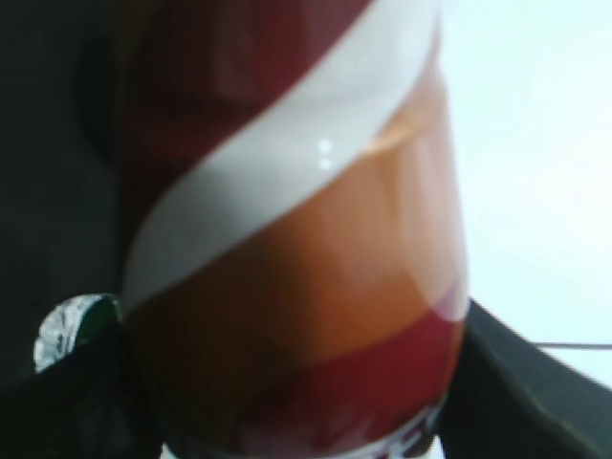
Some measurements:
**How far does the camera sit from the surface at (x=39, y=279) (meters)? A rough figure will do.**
About 0.23 meters

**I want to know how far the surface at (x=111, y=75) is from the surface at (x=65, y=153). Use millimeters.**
About 68 millimeters

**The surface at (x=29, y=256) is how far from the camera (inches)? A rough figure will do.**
About 9 inches

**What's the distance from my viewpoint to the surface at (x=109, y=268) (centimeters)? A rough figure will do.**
About 28 centimeters

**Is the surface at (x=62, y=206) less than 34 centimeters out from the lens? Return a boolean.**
True

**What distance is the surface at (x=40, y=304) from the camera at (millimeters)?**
About 230 millimeters

